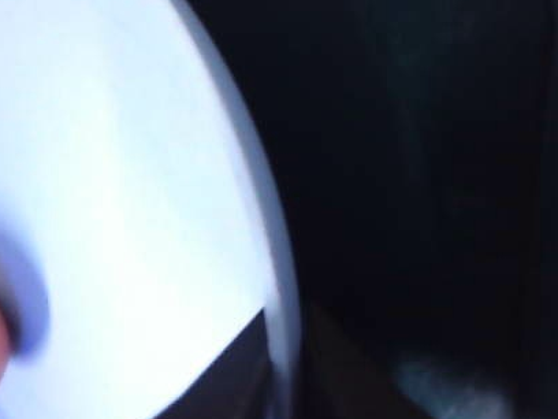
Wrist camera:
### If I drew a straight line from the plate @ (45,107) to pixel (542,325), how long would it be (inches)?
~4.9in

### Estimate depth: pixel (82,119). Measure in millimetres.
~149mm

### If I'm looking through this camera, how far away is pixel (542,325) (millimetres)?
~101mm

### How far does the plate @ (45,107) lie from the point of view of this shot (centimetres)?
~15.7cm

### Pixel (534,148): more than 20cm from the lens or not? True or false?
false

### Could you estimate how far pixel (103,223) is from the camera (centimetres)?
~15.5cm

